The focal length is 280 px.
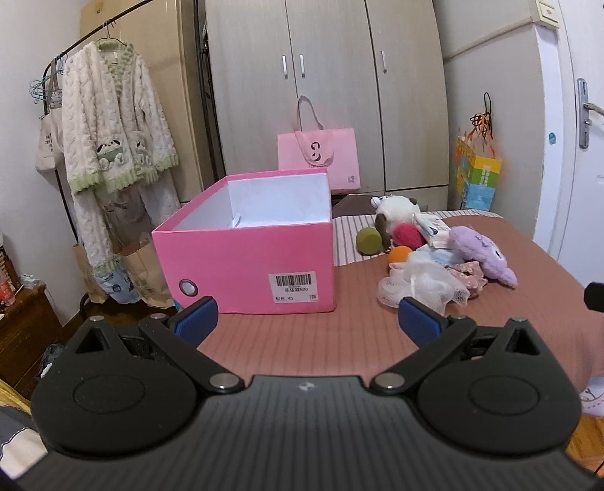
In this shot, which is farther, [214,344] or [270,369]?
[214,344]

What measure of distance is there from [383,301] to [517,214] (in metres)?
0.75

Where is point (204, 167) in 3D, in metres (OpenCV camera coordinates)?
(-0.504, -0.327, 1.332)

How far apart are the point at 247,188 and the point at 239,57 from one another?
803 mm

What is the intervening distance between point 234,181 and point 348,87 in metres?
0.80

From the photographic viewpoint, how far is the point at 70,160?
0.69m

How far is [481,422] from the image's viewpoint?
1.55 inches

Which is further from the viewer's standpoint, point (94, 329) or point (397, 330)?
point (397, 330)

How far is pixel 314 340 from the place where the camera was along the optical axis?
10.68 inches

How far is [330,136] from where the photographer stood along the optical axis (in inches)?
42.12

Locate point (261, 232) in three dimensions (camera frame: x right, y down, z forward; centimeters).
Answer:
(-4.3, 0.0, 27.4)

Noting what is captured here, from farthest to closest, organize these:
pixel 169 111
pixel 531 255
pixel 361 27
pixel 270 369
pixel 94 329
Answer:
pixel 169 111 > pixel 361 27 > pixel 531 255 > pixel 270 369 > pixel 94 329

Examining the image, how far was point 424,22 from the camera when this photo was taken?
3.068 ft

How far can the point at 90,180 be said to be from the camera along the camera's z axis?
0.74 m

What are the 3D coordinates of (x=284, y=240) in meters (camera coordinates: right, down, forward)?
(-0.021, 0.008, 0.276)

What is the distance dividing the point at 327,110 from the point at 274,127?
233 mm

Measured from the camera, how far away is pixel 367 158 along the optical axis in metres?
1.19

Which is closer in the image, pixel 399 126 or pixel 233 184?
pixel 233 184

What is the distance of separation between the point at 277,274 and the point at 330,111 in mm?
989

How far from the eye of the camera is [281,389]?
0.185 feet

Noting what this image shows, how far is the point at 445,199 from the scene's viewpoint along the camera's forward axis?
128.3 cm

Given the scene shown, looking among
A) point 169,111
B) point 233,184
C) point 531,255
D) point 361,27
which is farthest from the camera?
point 169,111

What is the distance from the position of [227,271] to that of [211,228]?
0.19m
